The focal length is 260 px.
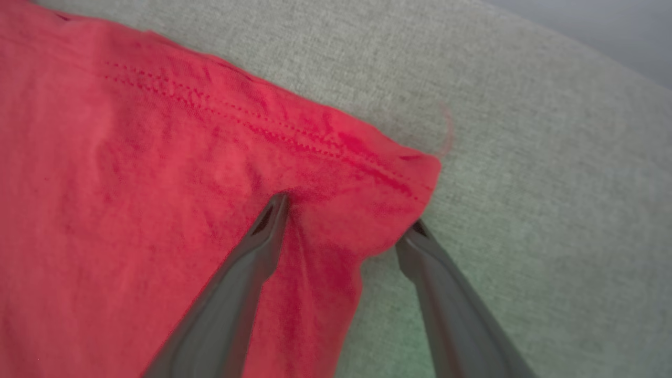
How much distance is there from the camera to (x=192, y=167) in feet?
0.374

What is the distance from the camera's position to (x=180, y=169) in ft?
0.375
